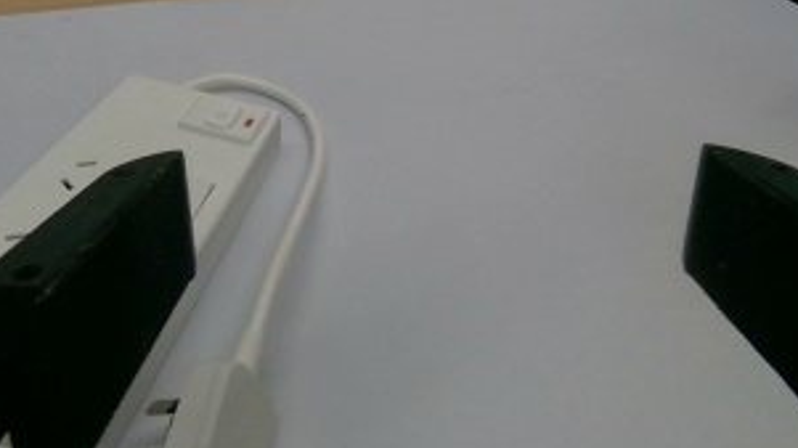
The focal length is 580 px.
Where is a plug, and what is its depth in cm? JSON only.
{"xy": [224, 422], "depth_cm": 16.5}
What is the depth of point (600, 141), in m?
0.364
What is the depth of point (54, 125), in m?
0.303
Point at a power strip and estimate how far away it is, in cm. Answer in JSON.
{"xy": [155, 117], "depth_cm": 28.3}
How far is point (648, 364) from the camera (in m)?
0.244
